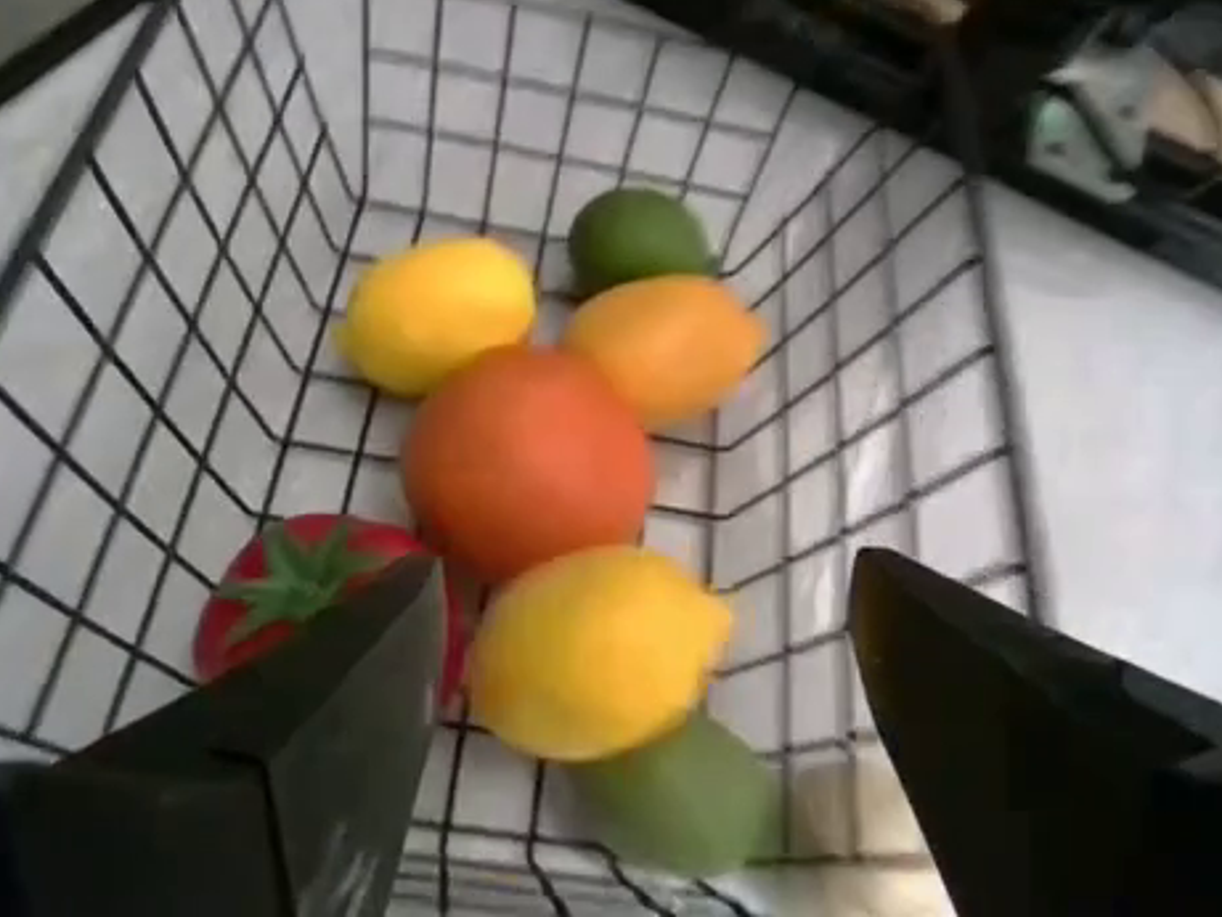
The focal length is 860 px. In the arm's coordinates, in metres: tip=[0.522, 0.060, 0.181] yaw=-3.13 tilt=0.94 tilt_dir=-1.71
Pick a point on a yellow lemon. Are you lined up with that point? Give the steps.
Yellow lemon: pixel (600, 650)
Going straight down, the gripper lands at: (496, 811)
Gap right in the picture ≈ 0.013 m
Gap up in the picture ≈ 0.021 m
Picture right, in the arm's axes = (cos(yaw), sin(yaw)) = (cos(-3.13), sin(-3.13)) = (-1.000, -0.012)
Picture up, in the arm's axes = (-sin(yaw), cos(yaw)) = (0.012, -1.000)
Move = gap right × picture right + gap up × picture up = 0.013 × (-1.000, -0.012) + 0.021 × (0.012, -1.000) = (-0.013, -0.021) m
Goal = tip + move = (0.522, 0.060) + (-0.013, -0.021) = (0.509, 0.039) m
Distance to move = √((-0.013)² + (-0.021)²) = 0.025 m
Lined up (within 0.02 m)? 0.025 ≥ 0.02, so no
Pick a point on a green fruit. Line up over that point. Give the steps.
Green fruit: pixel (679, 785)
Going straight down, the gripper lands at: (496, 811)
Gap right in the picture ≈ 0.041 m
Gap up in the picture ≈ 0.001 m
Picture right, in the arm's axes = (cos(yaw), sin(yaw)) = (cos(-3.13), sin(-3.13)) = (-1.000, -0.012)
Picture up, in the arm's axes = (-sin(yaw), cos(yaw)) = (0.012, -1.000)
Move = gap right × picture right + gap up × picture up = 0.041 × (-1.000, -0.012) + 0.001 × (0.012, -1.000) = (-0.041, -0.001) m
Goal = tip + move = (0.522, 0.060) + (-0.041, -0.001) = (0.481, 0.059) m
Distance to move = √((-0.041)² + (-0.001)²) = 0.041 m
Already lined up (within 0.02 m)? 0.041 ≥ 0.02, so no
